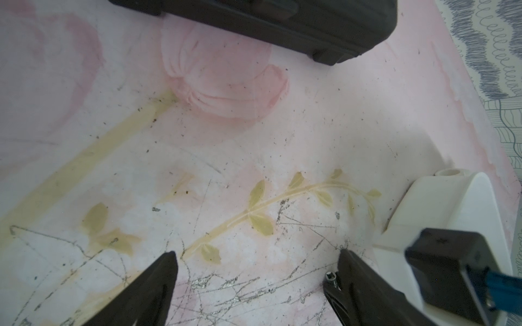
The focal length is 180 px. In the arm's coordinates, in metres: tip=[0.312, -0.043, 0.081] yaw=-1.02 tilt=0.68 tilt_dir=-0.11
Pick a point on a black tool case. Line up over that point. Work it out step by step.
Black tool case: pixel (282, 23)
Where the gripper would land: (223, 227)
Gap right in the image ≈ 0.030 m
Gap up in the image ≈ 0.144 m
Image right, in the arm's axes = (cos(yaw), sin(yaw)) = (cos(-1.02), sin(-1.02)) = (0.523, -0.852)
Image up, in the arm's axes = (-sin(yaw), cos(yaw)) = (0.852, 0.523)
Move = gap right * image right + gap up * image up = 0.030 * (0.523, -0.852) + 0.144 * (0.852, 0.523) = (0.138, 0.050) m
New position = tip + move = (0.312, -0.043) + (0.138, 0.050) = (0.450, 0.007) m
Distance to move = sqrt(0.138^2 + 0.050^2) = 0.147 m
Lined up to begin with (within 0.02 m)? 0.147 >= 0.02, so no
